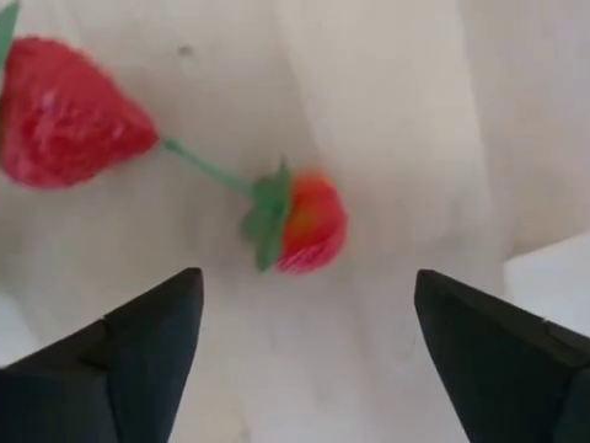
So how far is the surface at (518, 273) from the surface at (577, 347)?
67 millimeters
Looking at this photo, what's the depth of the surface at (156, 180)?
106 millimeters
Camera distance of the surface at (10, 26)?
91 millimeters
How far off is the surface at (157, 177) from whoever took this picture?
106 millimeters
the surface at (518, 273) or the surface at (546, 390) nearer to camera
the surface at (546, 390)
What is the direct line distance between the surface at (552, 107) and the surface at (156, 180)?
114 millimeters
